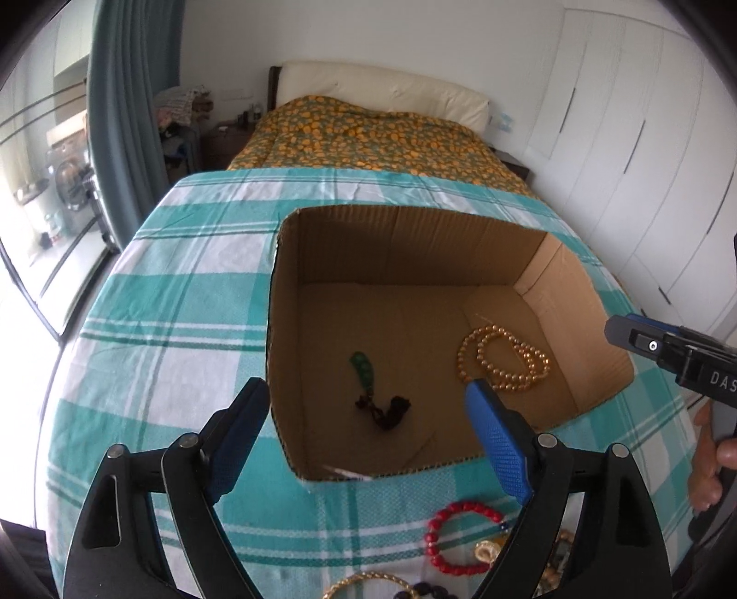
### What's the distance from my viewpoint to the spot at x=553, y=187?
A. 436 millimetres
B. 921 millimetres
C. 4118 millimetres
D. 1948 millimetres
D. 1948 millimetres

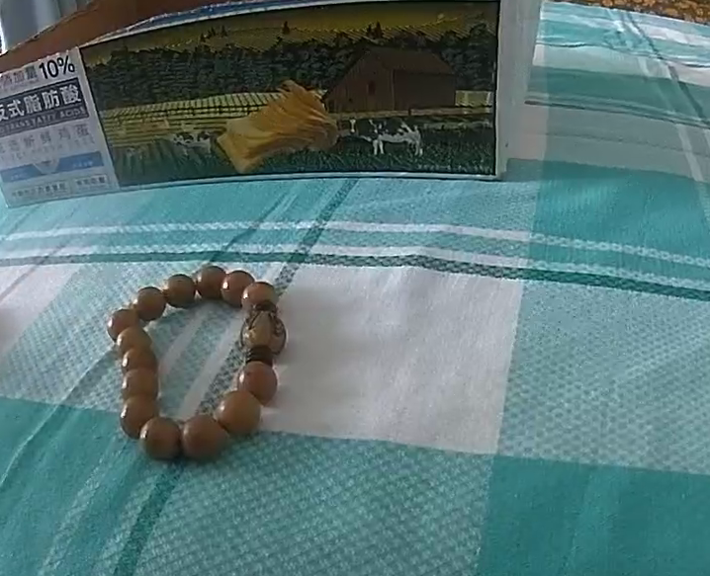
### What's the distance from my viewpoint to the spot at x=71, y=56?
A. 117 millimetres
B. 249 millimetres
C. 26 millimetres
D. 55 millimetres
B. 249 millimetres

